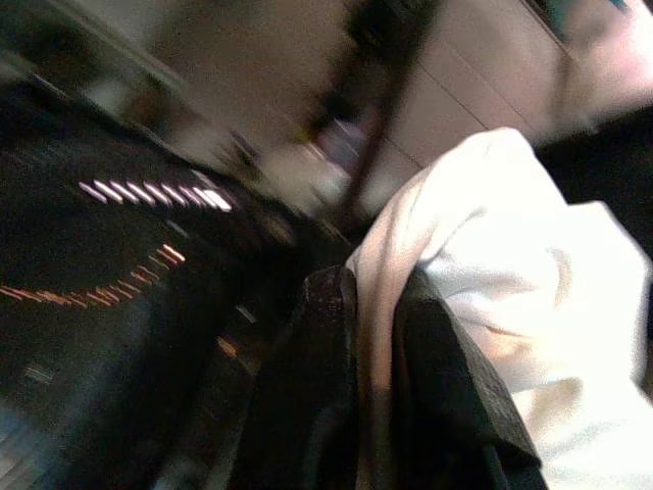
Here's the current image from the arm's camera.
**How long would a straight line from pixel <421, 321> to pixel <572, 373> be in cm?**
Straight line: 5.9 centimeters.

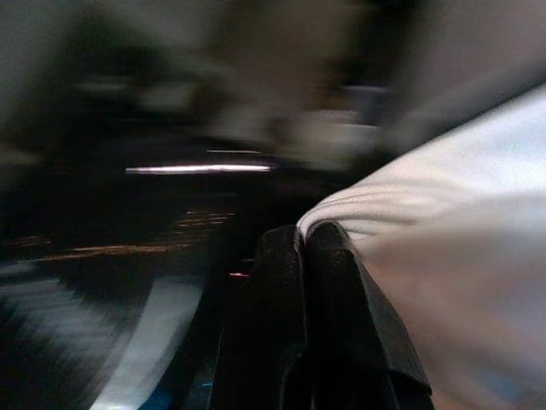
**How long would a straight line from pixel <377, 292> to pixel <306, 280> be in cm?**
Straight line: 1.4 centimeters.

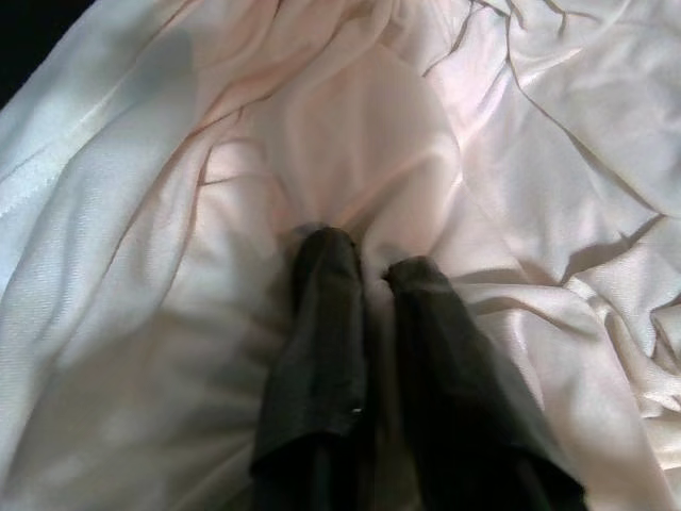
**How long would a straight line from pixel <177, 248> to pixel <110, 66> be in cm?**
Straight line: 5.0 centimeters.

